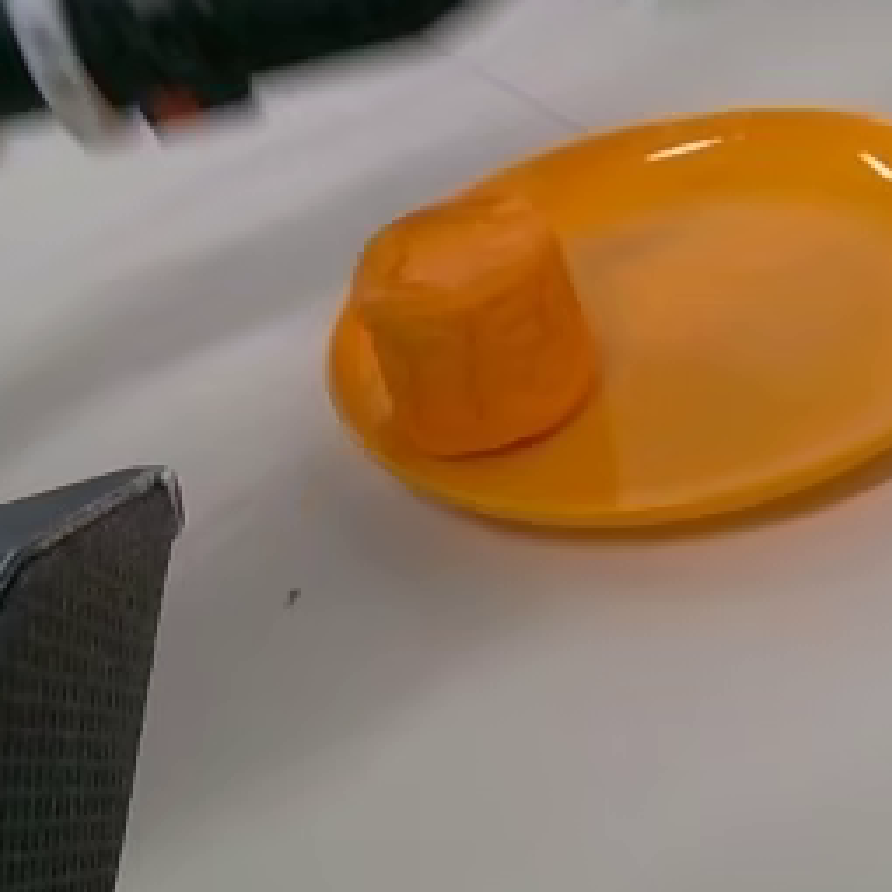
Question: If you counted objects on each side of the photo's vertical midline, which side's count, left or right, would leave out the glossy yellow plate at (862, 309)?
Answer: left

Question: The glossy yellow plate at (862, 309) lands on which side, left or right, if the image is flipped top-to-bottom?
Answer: right

